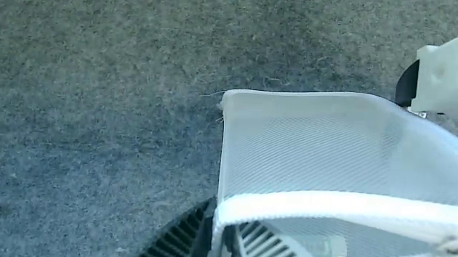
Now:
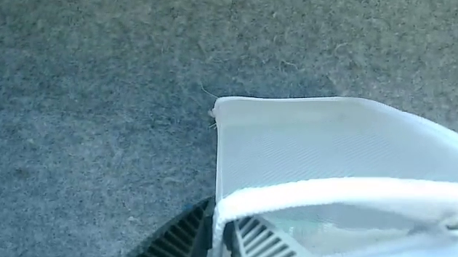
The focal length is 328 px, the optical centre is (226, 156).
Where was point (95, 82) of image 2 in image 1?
[82, 112]
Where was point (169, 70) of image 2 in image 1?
[155, 95]
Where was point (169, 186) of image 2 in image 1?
[159, 211]
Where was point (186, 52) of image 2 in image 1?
[171, 77]
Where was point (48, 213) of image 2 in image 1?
[29, 251]
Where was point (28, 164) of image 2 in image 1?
[10, 200]
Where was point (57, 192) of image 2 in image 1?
[39, 227]
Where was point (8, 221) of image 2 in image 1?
out of view
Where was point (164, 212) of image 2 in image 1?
hidden
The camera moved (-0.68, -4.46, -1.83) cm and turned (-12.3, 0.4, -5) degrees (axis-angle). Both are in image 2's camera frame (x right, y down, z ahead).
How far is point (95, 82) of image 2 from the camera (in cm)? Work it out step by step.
In image 1: (82, 112)
Lens distortion: small
With the camera's turn undone = (82, 112) rotated by (12.3, -0.4, 5) degrees = (79, 23)
Shift in y = 23 - 82 = -59 px
Pixels from centre = 23 - 156 = -133 px
Depth = (focal length * move down - pixels from centre * move ahead) / shift = (328 * (-4.46) - (-133) * (-1.83)) / (-59) = (-1462.88 - 243.39) / (-59) = -1706.27 / (-59) = 28.9 cm
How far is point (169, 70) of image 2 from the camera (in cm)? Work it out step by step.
In image 1: (155, 95)
Lens distortion: small
With the camera's turn undone = (155, 95) rotated by (12.3, -0.4, 5) degrees = (157, 11)
Shift in y = 11 - 70 = -59 px
Pixels from centre = 11 - 156 = -145 px
Depth = (focal length * move down - pixels from centre * move ahead) / shift = (328 * (-4.46) - (-145) * (-1.83)) / (-59) = (-1462.88 - 265.35) / (-59) = -1728.23 / (-59) = 29.3 cm
